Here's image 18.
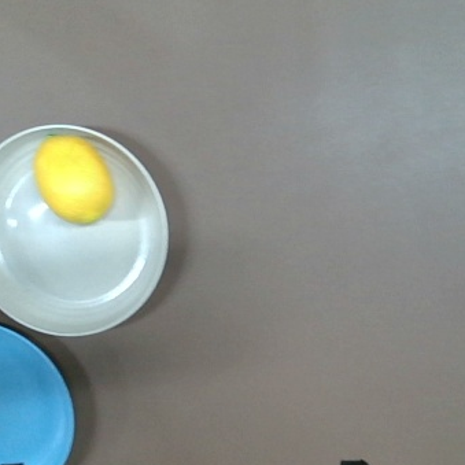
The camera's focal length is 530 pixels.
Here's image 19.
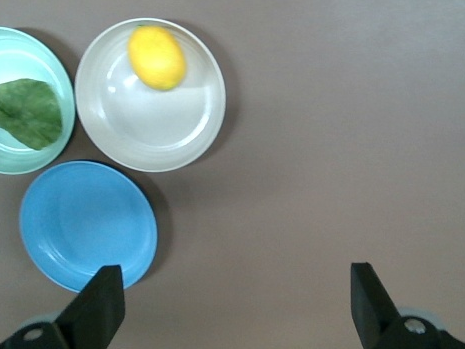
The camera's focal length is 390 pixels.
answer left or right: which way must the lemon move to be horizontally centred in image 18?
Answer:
right
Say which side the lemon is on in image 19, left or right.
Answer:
left
